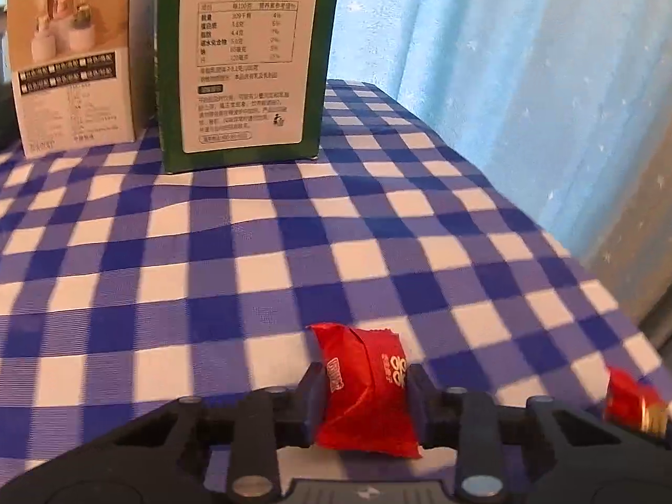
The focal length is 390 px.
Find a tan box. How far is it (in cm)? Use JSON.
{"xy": [78, 24], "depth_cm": 21.5}
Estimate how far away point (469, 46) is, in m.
0.55
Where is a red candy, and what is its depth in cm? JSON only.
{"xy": [367, 416], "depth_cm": 13.7}
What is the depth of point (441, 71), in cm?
59.3
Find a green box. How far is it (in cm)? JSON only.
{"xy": [233, 22], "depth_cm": 21.5}
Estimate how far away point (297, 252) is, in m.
0.23
